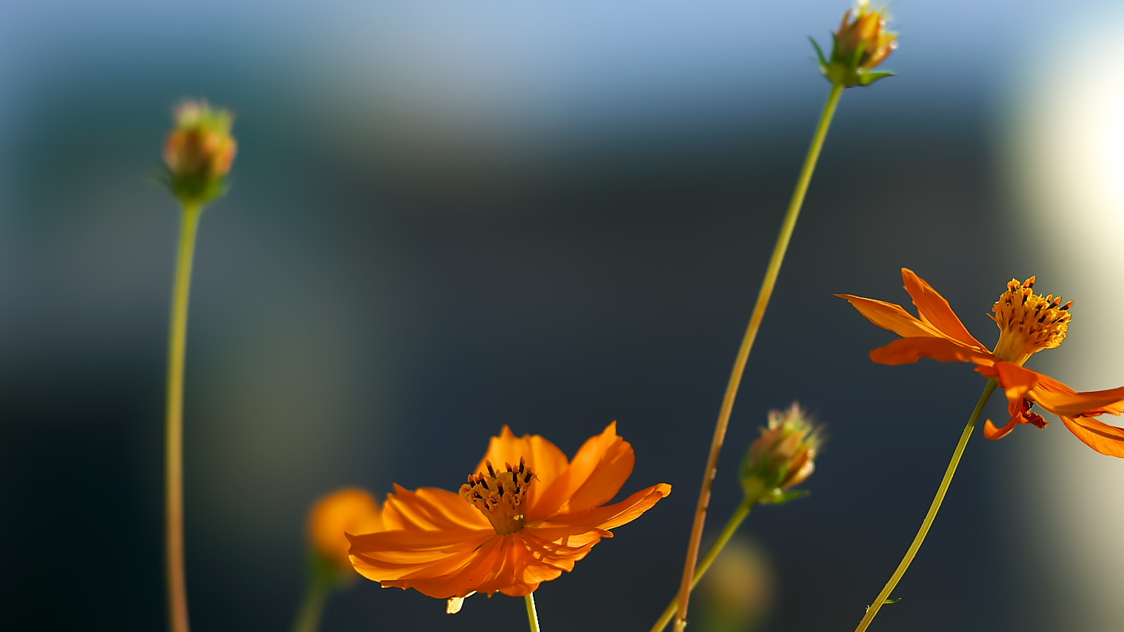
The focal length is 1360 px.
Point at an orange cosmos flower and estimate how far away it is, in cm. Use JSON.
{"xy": [504, 519], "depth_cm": 21.4}
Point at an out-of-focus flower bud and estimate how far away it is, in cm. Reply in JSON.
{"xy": [199, 152], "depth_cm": 23.6}
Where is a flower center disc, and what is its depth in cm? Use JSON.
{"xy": [1028, 322], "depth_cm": 21.9}
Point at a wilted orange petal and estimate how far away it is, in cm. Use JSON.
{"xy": [1092, 401], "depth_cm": 18.7}
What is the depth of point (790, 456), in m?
0.203
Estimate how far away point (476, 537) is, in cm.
21.0
